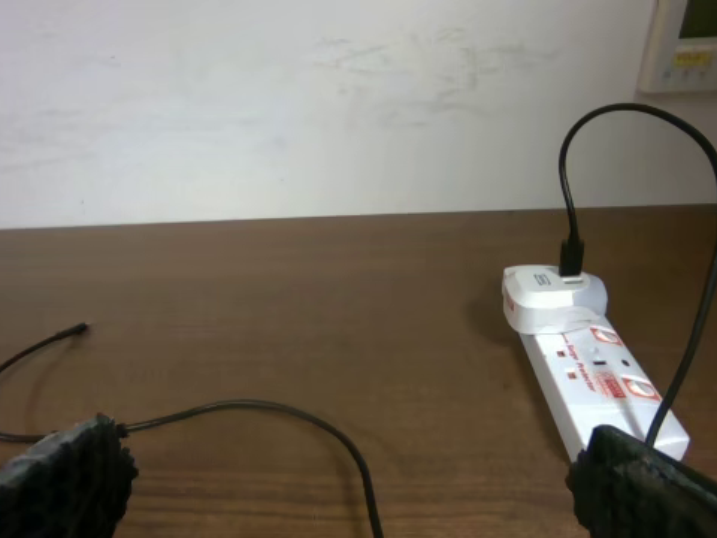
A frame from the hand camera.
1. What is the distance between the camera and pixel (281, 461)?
30.2 centimetres
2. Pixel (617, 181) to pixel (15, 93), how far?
72.8 centimetres
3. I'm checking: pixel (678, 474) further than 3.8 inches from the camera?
no
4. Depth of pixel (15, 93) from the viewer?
55.4 centimetres
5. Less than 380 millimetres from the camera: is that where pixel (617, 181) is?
no
